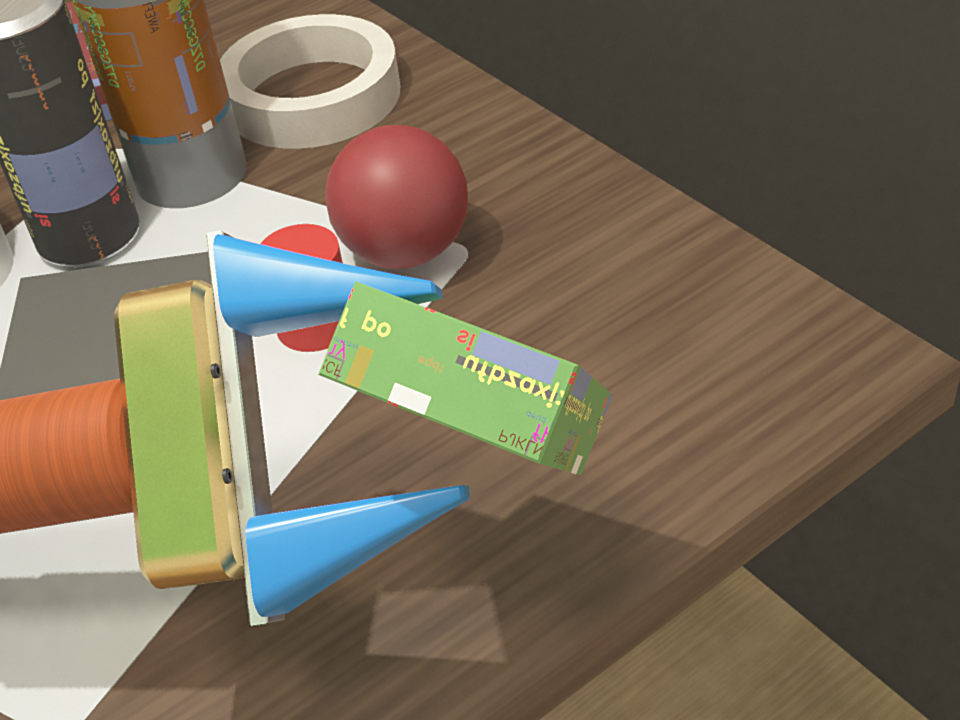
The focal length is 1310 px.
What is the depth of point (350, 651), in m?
0.474
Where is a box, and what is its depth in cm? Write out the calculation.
Pixel: (467, 379)
Endpoints: (449, 426), (486, 331)
Size in the image = sqrt((486 - 449)^2 + (426 - 331)^2) = 102 px
Actual size: about 2.9 cm
Depth = focal length * actual size / size in the image = 1310 * 2.9 / 102 = 37.2 cm
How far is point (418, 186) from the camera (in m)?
0.580
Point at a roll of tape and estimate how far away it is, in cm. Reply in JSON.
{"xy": [318, 111], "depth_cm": 69.4}
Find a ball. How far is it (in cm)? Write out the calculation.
Pixel: (396, 196)
Endpoints: (325, 197), (467, 197)
Size in the image = 467 - 325 = 142 px
Actual size: about 6.5 cm
Depth = focal length * actual size / size in the image = 1310 * 6.5 / 142 = 60.0 cm
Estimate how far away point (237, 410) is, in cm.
42.2
